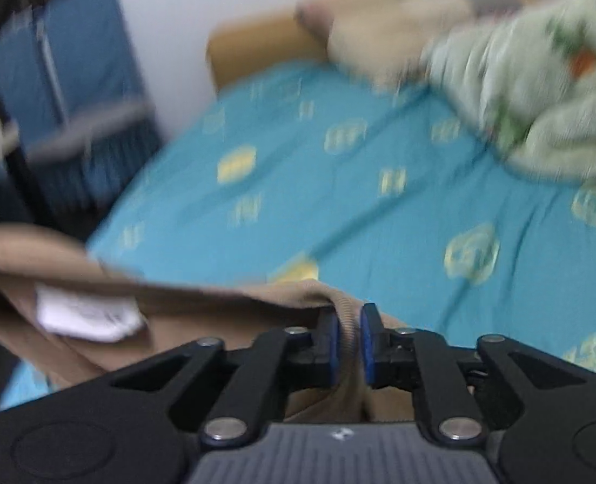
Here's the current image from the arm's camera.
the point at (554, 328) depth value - 29.2 centimetres
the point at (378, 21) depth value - 89.6 centimetres
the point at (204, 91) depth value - 135.6 centimetres
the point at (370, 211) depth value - 47.8 centimetres
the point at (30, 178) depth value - 85.2 centimetres
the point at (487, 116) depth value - 48.5 centimetres
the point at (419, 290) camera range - 36.8 centimetres
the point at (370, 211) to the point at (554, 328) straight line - 25.7 centimetres
